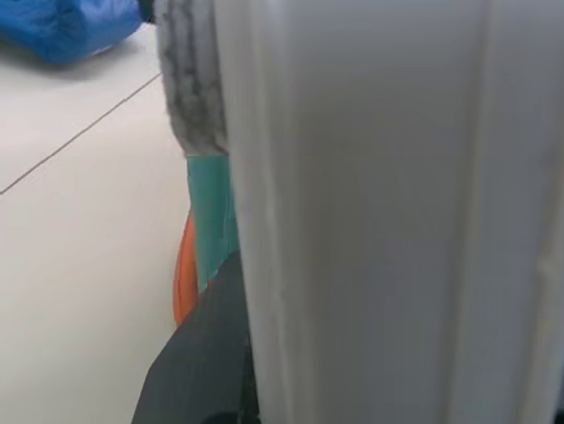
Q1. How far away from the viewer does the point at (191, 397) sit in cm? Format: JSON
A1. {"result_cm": 6}

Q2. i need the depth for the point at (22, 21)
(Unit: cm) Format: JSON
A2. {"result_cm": 46}

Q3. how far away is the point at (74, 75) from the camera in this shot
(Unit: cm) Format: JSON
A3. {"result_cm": 48}

